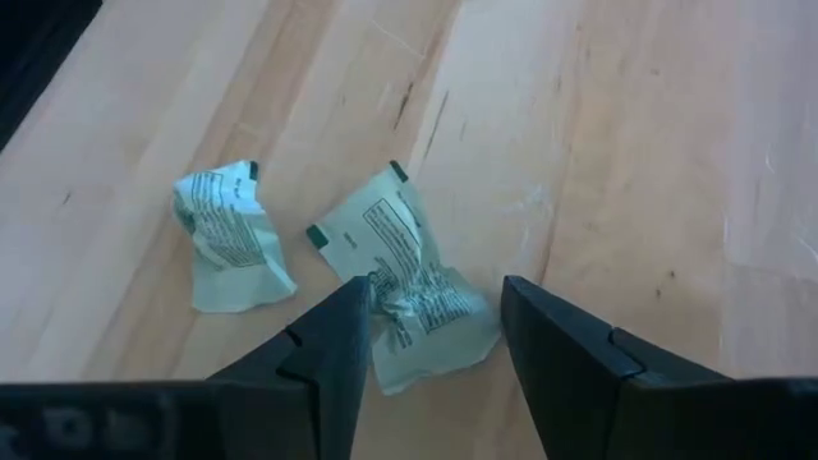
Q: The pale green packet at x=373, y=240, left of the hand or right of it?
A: Left
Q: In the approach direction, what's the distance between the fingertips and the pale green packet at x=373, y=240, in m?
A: 0.013 m
